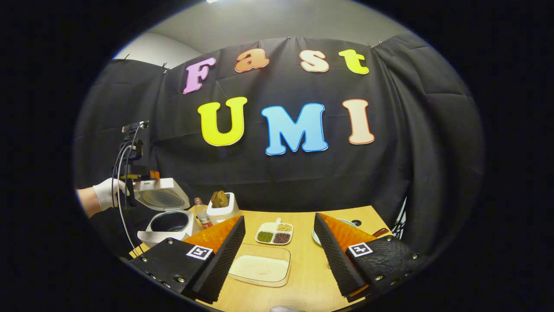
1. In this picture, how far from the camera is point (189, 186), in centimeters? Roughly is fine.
85 centimeters.
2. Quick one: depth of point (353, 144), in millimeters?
730 millimeters.
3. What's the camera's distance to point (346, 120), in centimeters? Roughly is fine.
72 centimeters.
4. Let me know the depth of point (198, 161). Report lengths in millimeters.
825 millimeters.
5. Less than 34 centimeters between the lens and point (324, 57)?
No.
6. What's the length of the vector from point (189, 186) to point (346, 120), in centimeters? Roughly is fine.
115 centimeters.
